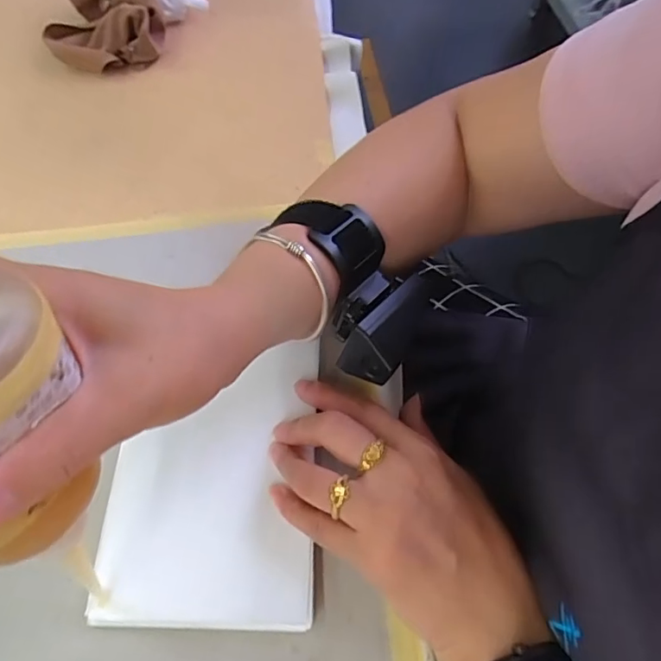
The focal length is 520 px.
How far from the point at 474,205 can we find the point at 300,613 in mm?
251

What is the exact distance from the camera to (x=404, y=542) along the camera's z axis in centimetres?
23.9

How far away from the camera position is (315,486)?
25.0cm

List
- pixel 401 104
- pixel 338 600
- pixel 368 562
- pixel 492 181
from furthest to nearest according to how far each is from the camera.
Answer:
pixel 401 104 → pixel 492 181 → pixel 338 600 → pixel 368 562

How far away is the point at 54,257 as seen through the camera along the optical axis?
37.1cm

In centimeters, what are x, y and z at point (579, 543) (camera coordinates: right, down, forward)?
(10.6, 9.0, 22.8)

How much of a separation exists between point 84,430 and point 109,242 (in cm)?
24.5

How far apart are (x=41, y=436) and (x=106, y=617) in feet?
0.49

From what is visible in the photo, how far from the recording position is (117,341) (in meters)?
0.18

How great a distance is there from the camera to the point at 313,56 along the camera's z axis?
0.47 metres

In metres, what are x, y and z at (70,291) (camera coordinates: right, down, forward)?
(-0.094, -0.014, 0.183)

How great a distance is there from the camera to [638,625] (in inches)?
7.63

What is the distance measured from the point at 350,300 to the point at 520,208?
131mm

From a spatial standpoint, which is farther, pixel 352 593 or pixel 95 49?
pixel 95 49

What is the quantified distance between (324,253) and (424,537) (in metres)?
0.14

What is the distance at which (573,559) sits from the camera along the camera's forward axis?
0.23 meters

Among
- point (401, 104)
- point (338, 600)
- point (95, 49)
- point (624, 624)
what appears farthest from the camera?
point (401, 104)

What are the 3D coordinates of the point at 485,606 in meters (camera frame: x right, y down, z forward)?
(0.069, 0.123, 0.239)

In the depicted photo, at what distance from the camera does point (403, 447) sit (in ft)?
0.88

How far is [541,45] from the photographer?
1830mm

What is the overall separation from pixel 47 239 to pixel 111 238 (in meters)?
0.05

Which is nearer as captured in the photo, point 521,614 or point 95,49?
point 521,614
